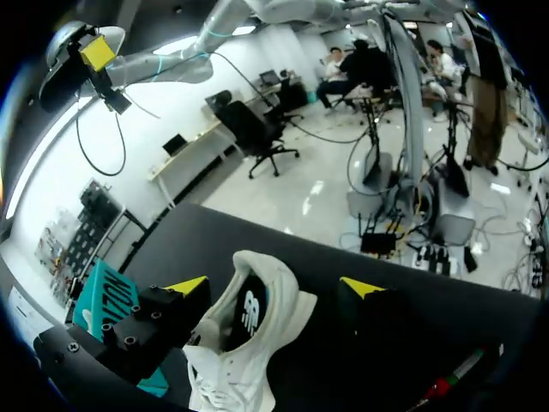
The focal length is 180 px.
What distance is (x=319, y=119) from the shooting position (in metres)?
2.84

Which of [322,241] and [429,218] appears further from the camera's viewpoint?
[322,241]

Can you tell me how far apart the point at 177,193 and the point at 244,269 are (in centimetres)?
303.5

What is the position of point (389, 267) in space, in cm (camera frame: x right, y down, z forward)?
(16.1, 8.0, 20.9)

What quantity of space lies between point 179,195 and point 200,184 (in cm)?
41.6

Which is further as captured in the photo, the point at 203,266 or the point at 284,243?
the point at 203,266

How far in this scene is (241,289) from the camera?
0.21 meters

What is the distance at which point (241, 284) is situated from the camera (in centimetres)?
21.4

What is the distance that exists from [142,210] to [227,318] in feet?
9.56

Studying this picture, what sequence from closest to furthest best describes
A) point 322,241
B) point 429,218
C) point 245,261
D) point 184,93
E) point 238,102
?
1. point 245,261
2. point 429,218
3. point 322,241
4. point 238,102
5. point 184,93

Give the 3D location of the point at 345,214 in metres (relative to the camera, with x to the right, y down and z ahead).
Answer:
(0.508, 0.025, 1.248)

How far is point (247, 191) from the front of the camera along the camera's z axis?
2.05 meters

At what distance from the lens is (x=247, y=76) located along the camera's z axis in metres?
3.15

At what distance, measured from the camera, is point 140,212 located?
2265 millimetres

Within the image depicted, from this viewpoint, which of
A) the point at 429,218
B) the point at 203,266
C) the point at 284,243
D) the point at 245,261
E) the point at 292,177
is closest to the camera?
the point at 245,261

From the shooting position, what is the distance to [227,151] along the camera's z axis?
3.30 meters

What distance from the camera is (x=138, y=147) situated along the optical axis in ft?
6.71

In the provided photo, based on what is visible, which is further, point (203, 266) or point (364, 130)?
point (364, 130)

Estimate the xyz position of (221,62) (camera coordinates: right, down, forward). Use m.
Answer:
(-1.085, -3.011, 2.640)

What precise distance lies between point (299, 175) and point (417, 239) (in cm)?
130.6

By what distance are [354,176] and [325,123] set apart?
1.60m

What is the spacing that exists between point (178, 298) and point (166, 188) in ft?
10.16

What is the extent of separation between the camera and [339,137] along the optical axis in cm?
209.0
